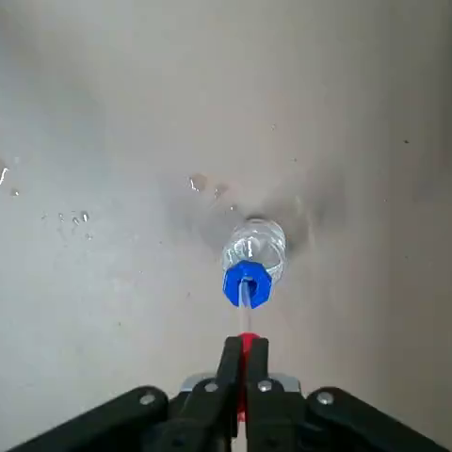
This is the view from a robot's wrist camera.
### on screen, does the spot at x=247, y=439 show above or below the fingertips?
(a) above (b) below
b

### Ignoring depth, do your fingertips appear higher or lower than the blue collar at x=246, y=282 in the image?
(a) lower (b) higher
a

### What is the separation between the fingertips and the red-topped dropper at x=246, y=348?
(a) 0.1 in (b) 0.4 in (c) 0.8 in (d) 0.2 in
c

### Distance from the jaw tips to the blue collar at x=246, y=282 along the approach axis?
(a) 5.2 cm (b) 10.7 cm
b

